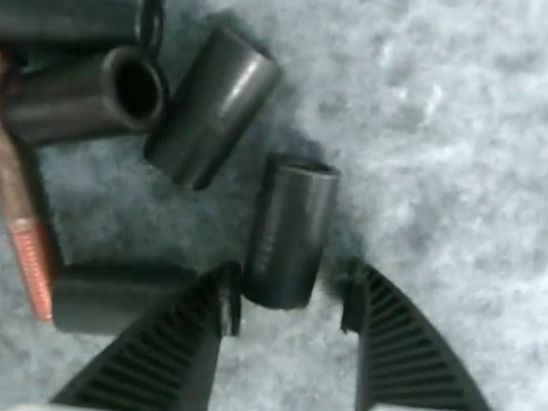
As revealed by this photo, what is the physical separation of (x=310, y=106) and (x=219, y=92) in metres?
0.027

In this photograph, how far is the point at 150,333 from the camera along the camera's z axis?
97 millimetres

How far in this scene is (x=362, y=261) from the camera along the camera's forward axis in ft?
0.431

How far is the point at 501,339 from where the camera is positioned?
5.48 inches

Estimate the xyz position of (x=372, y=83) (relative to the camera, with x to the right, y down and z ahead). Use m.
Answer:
(0.026, -0.032, 0.120)

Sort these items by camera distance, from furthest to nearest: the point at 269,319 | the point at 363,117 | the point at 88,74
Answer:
the point at 269,319, the point at 363,117, the point at 88,74

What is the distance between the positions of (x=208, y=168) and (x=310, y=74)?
0.037 meters

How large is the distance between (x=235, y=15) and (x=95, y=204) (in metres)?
0.068

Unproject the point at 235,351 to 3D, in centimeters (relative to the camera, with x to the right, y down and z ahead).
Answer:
(-1.2, 4.6, 14.8)

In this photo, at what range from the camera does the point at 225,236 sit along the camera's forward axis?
0.136 m

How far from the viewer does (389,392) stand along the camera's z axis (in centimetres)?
8.5

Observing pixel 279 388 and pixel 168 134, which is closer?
pixel 168 134

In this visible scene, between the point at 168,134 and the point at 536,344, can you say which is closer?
the point at 168,134

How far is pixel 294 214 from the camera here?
11.5 cm

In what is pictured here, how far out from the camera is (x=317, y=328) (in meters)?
0.143

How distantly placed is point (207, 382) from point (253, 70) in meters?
0.074

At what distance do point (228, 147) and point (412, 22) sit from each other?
0.056m

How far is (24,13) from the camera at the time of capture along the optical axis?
0.347 feet

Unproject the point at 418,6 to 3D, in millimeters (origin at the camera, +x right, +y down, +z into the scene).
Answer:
(36, -49, 113)

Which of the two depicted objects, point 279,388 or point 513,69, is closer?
point 513,69

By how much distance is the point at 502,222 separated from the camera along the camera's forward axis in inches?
5.03

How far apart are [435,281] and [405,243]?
0.048 feet

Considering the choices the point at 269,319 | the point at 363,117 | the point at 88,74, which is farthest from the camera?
the point at 269,319
